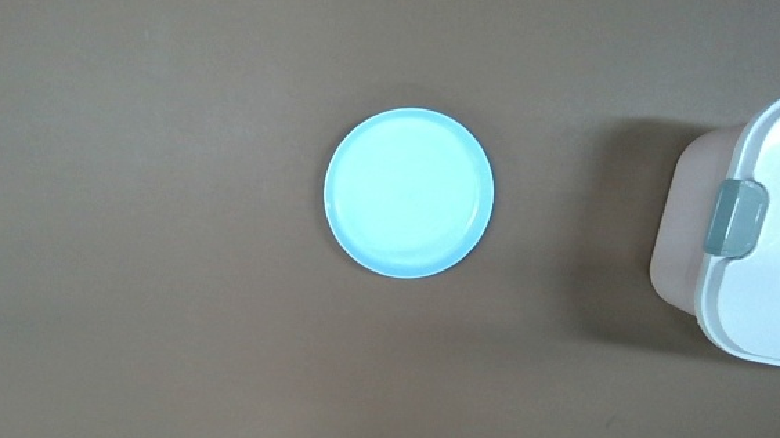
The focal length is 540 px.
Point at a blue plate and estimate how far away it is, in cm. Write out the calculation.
Position in the image: (410, 194)
Opposite edges: (348, 253), (469, 132)
Apparent span = √((469 - 348)² + (253 - 132)²) = 171 px
Actual span ≈ 18.7 cm
Distance = focal length × actual span / apparent span = 540 × 18.7 / 171 = 59.1 cm
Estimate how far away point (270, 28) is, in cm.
58.4
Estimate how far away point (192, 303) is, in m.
0.635
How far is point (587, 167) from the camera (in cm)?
59.9
